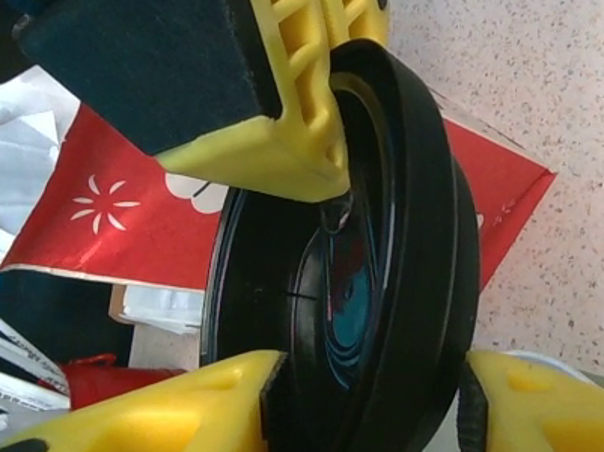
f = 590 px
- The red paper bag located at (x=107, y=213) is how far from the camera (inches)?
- Approx. 8.2 in.
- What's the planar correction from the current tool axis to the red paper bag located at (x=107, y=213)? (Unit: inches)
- 3.7 in to the left and 1.4 in down.
